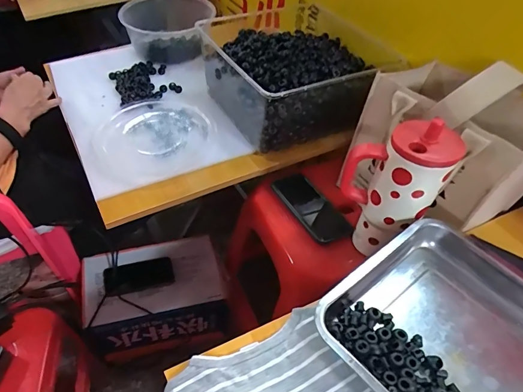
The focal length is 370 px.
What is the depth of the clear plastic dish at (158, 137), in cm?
75.0
